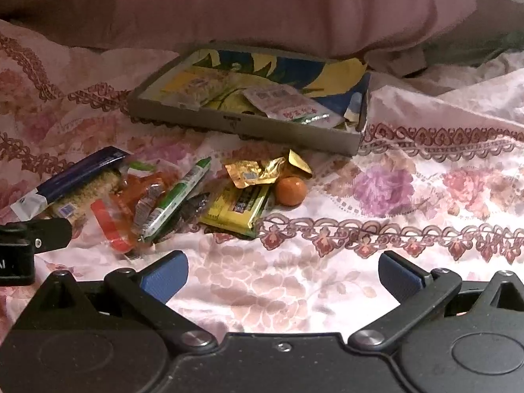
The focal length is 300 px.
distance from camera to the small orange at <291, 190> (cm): 32
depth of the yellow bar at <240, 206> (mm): 305
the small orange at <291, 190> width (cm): 4
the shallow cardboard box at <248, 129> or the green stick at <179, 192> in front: green stick
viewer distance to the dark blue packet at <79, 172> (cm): 29
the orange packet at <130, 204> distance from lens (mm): 276
